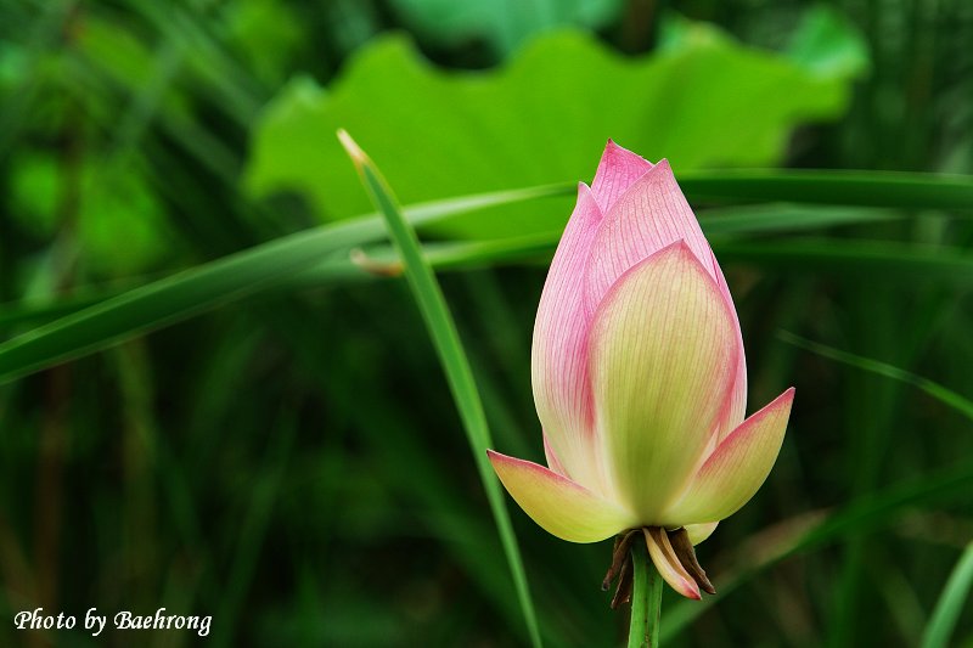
The range from the camera to the green outer petal at (x=661, y=375) is forty-one centimetres.
A straight line from point (x=113, y=497) to the pink lotus petal at (x=568, y=351) would be one hundred fourteen centimetres long.
In this image, the depth of the pink lotus petal at (x=568, y=351) is roughly forty-three centimetres.
The extra depth of point (x=539, y=15) over point (x=703, y=344) is one hundred fifteen centimetres.
Relative to the camera, the large green lotus leaf at (x=528, y=124) sits at a depth of one hundred seventeen centimetres.
From where the picture was taken, point (x=113, y=497) is about one hundred fifty centimetres away.
